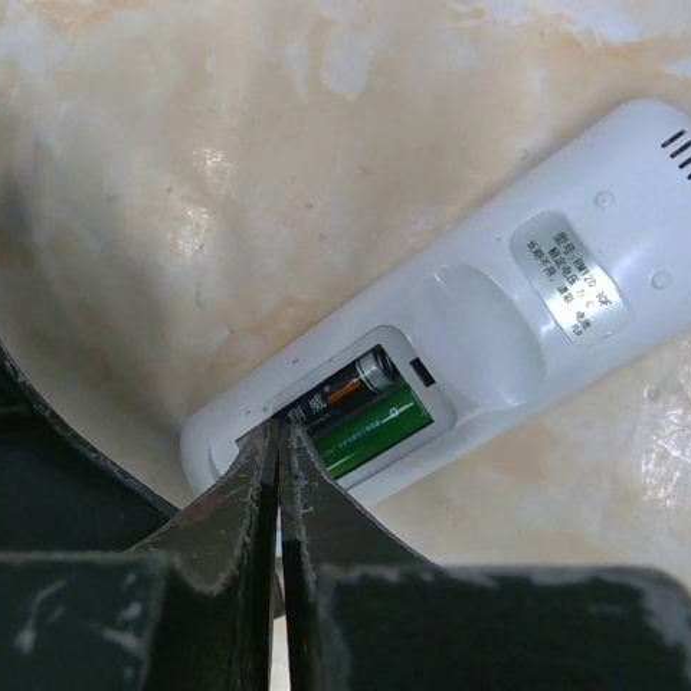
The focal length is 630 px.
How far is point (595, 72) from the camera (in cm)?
13.4
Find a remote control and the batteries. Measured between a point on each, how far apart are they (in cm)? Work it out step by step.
Remote control: pixel (552, 303), depth: about 12.7 cm
Batteries: pixel (376, 413), depth: about 14.1 cm
Difference in the image plane: about 4.2 cm
Depth difference = 14.1 - 12.7 = 1.4 cm
Distance = sqrt(difference in the image plane^2 + depth difference^2) = sqrt(4.2^2 + 1.4^2) = 4.4 cm
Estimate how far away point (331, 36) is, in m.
0.150
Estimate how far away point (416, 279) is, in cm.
14.2
